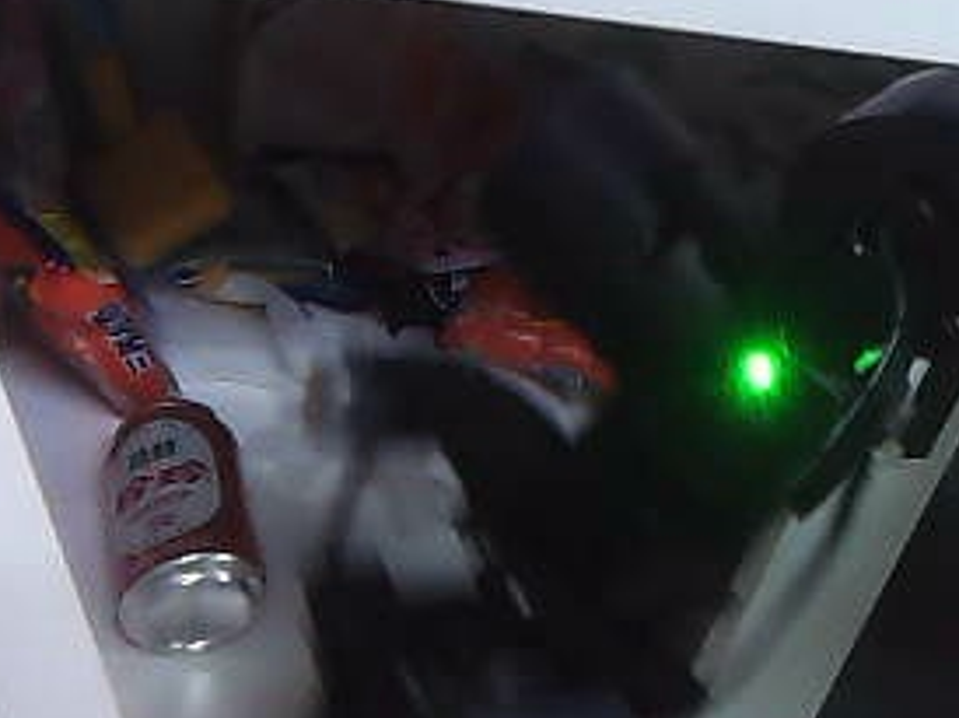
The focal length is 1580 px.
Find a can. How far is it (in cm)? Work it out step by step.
Position in the image: (176, 520)
Edge pixels: (168, 401), (197, 648)
Size in pixels = √((197 − 168)² + (648 − 401)²) = 249 px
Physical size ≈ 12.1 cm
Depth = focal length × physical size / size in pixels = 1580 × 12.1 / 249 = 76.8 cm
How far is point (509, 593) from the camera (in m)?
0.437
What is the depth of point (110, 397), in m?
0.807
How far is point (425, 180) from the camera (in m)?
1.047
